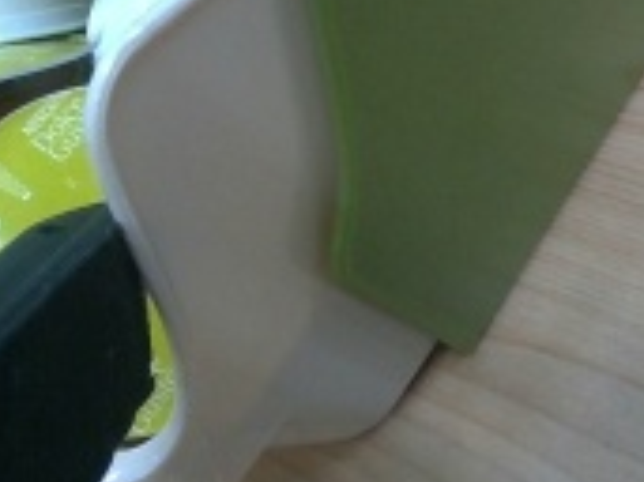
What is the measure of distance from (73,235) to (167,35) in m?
0.02

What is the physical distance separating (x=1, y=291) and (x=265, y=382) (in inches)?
2.07

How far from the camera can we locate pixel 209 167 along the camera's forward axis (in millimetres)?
89

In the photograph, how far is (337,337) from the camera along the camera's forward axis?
0.15 m

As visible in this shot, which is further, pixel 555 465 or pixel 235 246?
pixel 555 465

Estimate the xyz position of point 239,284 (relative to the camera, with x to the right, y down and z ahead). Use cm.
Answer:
(-1.0, 0.5, 10.0)

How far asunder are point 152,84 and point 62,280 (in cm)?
2.0

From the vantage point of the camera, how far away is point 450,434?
0.17 meters

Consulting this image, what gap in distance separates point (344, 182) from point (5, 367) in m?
0.05

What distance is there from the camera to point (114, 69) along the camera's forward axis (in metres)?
0.08

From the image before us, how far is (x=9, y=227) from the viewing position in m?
0.12

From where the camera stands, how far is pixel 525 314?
18.8cm

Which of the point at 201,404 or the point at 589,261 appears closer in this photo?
the point at 201,404

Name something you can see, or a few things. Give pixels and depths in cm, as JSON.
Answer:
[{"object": "sleeve", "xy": [480, 1], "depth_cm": 12.9}]

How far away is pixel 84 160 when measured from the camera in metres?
0.12

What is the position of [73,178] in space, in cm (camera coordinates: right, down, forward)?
(-3.4, -0.9, 11.7)

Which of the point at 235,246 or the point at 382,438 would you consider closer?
the point at 235,246

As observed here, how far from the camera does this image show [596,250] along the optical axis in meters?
0.19
